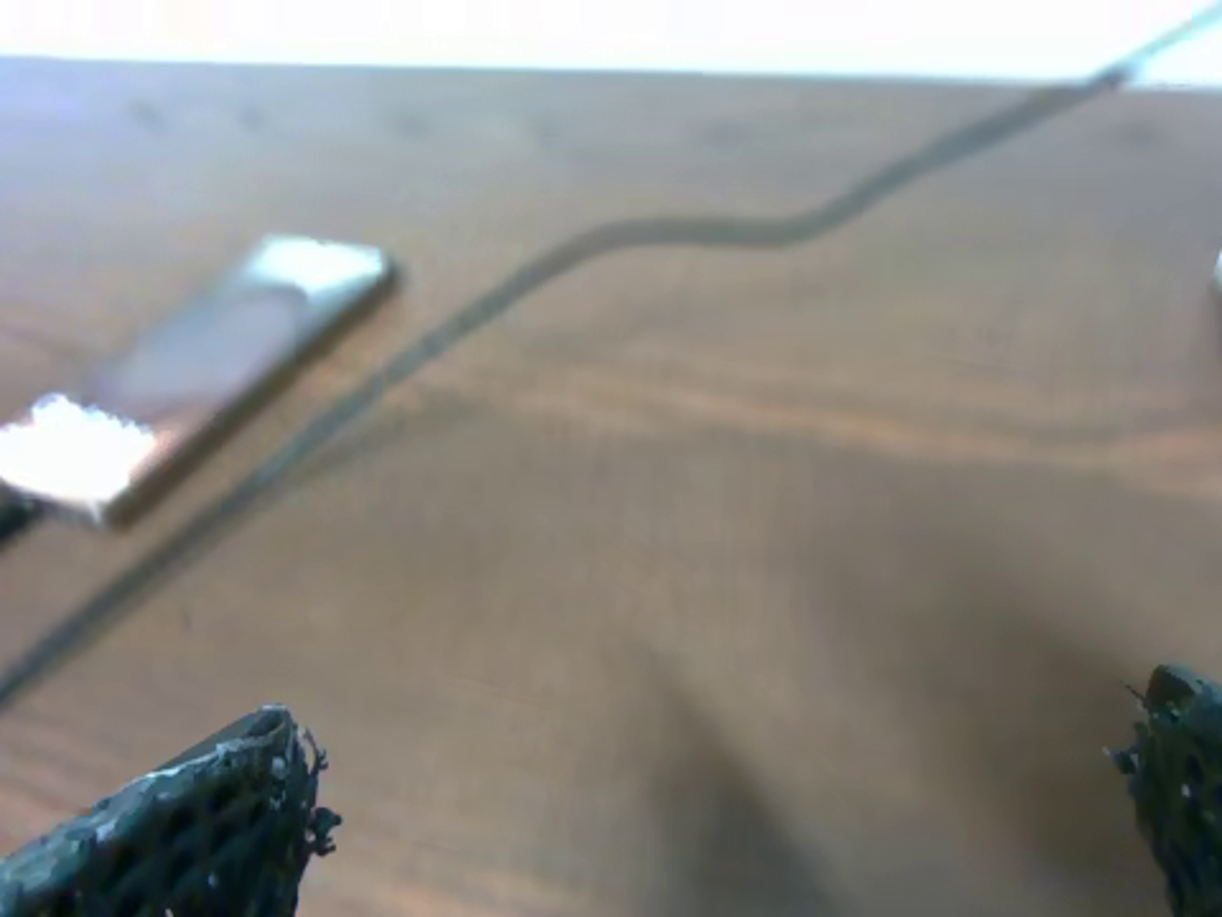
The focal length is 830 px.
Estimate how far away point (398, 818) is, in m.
0.201
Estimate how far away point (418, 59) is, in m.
0.575
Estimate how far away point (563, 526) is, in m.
0.265
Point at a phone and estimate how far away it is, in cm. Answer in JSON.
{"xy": [100, 444], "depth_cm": 28.9}
